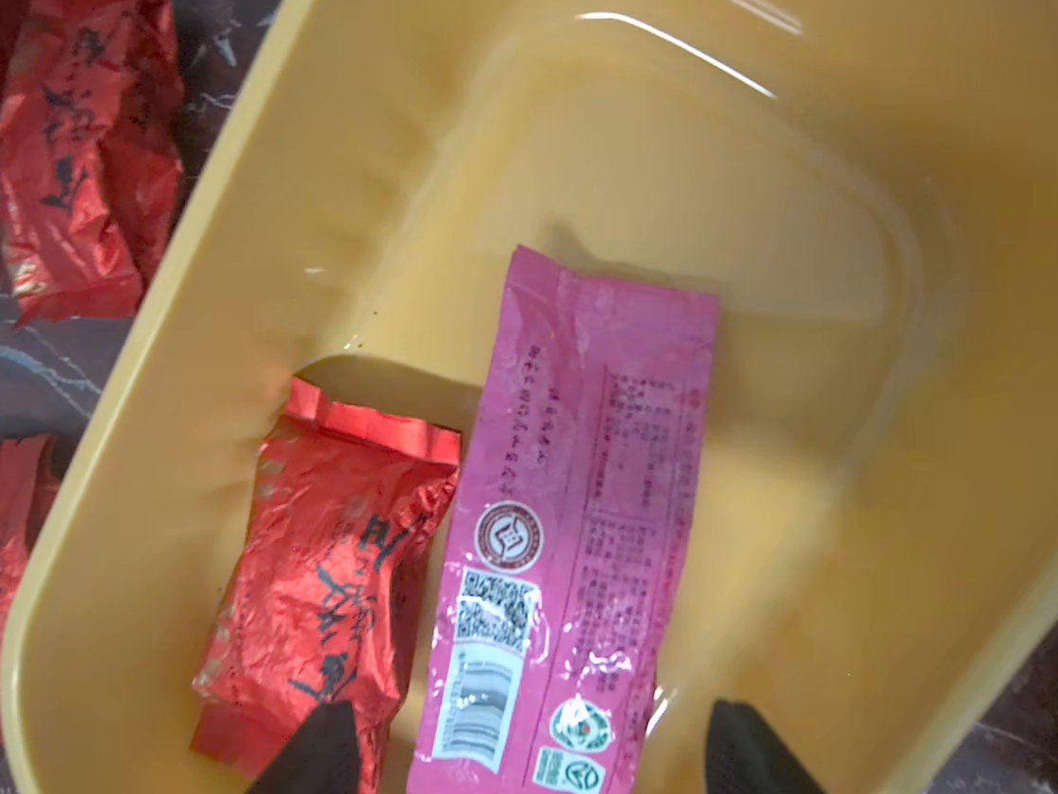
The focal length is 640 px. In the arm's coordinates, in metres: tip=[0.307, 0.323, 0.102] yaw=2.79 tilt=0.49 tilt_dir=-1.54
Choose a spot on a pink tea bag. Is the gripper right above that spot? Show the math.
Pink tea bag: pixel (566, 544)
Where the gripper would land: (571, 614)
Error right in the image: about -0.002 m
Error up in the image: about 0.014 m
Image right, in the arm's axes = (cos(yaw), sin(yaw)) = (cos(2.79), sin(2.79)) = (-0.939, 0.344)
Image up, in the arm's axes = (-sin(yaw), cos(yaw)) = (-0.344, -0.939)
Move = error right * image right + error up * image up = -0.002 * (-0.939, 0.344) + 0.014 * (-0.344, -0.939) = (-0.003, -0.014) m
Goal = tip + move = (0.307, 0.323) + (-0.003, -0.014) = (0.304, 0.309) m
Length of the move = sqrt((-0.003)^2 + (-0.014)^2) = 0.014 m
Lined up (within 0.02 m)? 0.014 < 0.02, so yes
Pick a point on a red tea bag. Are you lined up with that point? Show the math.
Red tea bag: pixel (94, 92)
Where the gripper would land: (571, 614)
Error right in the image: about -0.127 m
Error up in the image: about 0.116 m
Image right, in the arm's axes = (cos(yaw), sin(yaw)) = (cos(2.79), sin(2.79)) = (-0.939, 0.344)
Image up, in the arm's axes = (-sin(yaw), cos(yaw)) = (-0.344, -0.939)
Move = error right * image right + error up * image up = -0.127 * (-0.939, 0.344) + 0.116 * (-0.344, -0.939) = (0.079, -0.153) m
Goal = tip + move = (0.307, 0.323) + (0.079, -0.153) = (0.386, 0.170) m
Length of the move = sqrt(0.079^2 + (-0.153)^2) = 0.172 m
Lined up (within 0.02 m)? 0.172 >= 0.02, so no
